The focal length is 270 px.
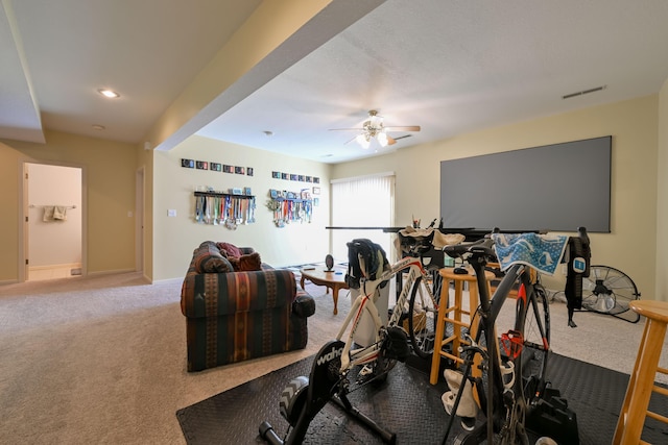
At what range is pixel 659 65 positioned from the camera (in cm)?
252

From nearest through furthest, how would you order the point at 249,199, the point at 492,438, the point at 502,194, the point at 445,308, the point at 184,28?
the point at 492,438, the point at 445,308, the point at 184,28, the point at 502,194, the point at 249,199

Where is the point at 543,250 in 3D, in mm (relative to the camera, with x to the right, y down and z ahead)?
(1068, 144, 1356)

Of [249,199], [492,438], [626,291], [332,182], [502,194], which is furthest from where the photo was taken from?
[332,182]

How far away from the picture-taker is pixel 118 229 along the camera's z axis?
5.24 metres

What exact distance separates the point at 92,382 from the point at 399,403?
2043mm

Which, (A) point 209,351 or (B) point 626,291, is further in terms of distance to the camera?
(B) point 626,291

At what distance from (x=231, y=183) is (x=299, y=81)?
3008 millimetres

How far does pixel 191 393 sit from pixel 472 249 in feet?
6.21

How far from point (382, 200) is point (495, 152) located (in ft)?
7.96

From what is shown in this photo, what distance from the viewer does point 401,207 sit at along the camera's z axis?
5516 mm

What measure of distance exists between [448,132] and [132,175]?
20.0 feet

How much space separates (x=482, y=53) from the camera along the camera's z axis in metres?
2.35

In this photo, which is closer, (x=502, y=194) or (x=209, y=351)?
(x=209, y=351)

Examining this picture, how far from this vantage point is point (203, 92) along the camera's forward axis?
2.68 metres

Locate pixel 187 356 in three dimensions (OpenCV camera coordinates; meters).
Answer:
(-1.10, 1.01, 2.00)

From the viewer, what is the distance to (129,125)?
427 centimetres

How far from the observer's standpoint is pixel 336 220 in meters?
7.00

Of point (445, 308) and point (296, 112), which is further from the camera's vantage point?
point (296, 112)

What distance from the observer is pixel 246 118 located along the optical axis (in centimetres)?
394

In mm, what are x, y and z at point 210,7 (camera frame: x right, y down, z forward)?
(-890, -1547, 1911)

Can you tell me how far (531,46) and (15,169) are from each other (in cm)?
714

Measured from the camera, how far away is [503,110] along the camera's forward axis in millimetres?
3596
